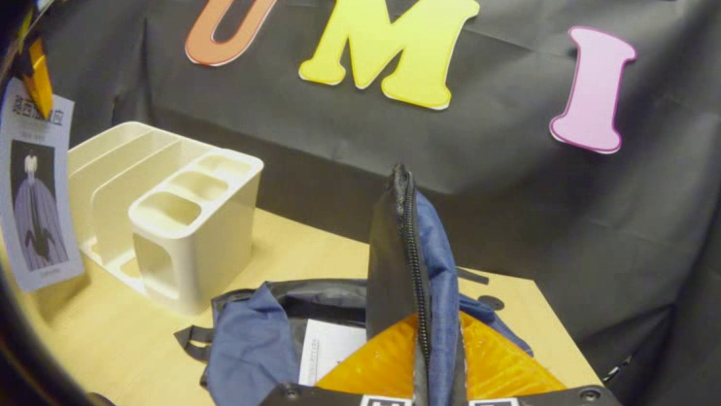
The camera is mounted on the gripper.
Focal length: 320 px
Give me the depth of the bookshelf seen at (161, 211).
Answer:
Depth: 379 millimetres.
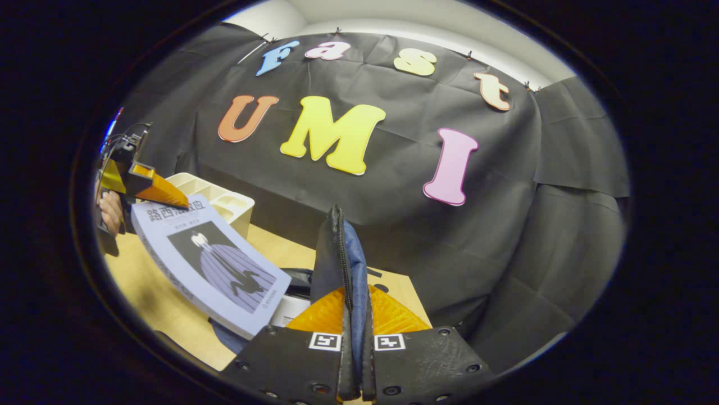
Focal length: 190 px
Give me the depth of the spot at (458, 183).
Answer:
Depth: 599 millimetres.
